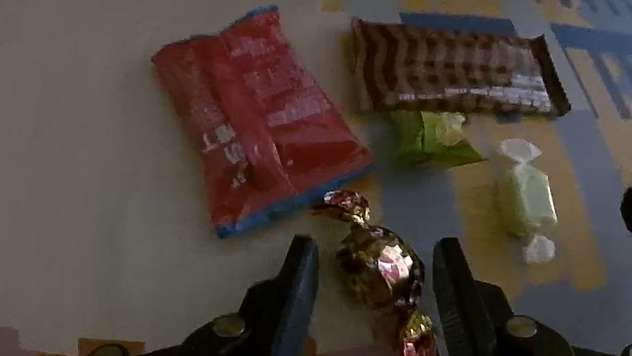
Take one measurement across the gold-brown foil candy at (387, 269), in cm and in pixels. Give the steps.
True size: about 2.1 cm
Edge pixels: (355, 293), (413, 251)
Size in the image = sqrt((413 - 355)^2 + (293 - 251)^2) = 72 px
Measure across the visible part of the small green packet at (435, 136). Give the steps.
True size: about 1.8 cm
Edge pixels: (434, 166), (437, 112)
Size in the image = sqrt((437 - 434)^2 + (166 - 112)^2) = 54 px
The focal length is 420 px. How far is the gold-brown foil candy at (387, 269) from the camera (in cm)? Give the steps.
Depth = focal length * true size / size in the image = 420 * 2.1 / 72 = 12.2 cm
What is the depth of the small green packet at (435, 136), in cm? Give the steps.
Depth = focal length * true size / size in the image = 420 * 1.8 / 54 = 14.0 cm
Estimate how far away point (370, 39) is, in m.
0.17
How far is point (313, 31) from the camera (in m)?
0.17
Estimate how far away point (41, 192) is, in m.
0.12
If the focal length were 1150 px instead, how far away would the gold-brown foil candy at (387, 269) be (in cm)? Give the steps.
Depth = focal length * true size / size in the image = 1150 * 2.1 / 72 = 33.5 cm
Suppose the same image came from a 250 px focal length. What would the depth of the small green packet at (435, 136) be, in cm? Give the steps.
Depth = focal length * true size / size in the image = 250 * 1.8 / 54 = 8.3 cm
